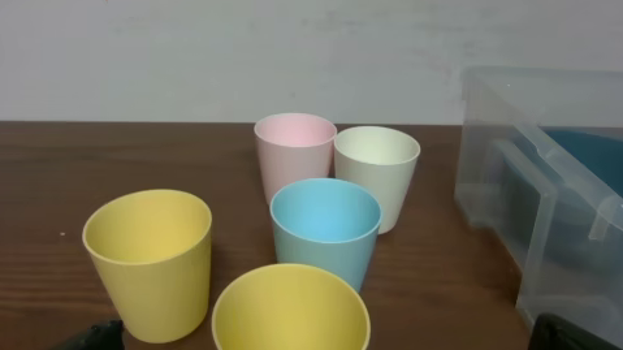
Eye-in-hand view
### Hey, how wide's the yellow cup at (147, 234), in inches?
It measures about 2.6 inches.

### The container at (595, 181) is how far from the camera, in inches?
Somewhere near 9.7 inches.

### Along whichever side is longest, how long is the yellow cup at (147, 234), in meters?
Best guess, 0.100 meters.

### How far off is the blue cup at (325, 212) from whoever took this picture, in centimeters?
I'd say 32.2 centimeters.

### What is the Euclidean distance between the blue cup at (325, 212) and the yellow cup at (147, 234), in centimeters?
My estimate is 12.8 centimeters.

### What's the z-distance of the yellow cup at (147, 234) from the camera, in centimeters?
29.3 centimeters from the camera.

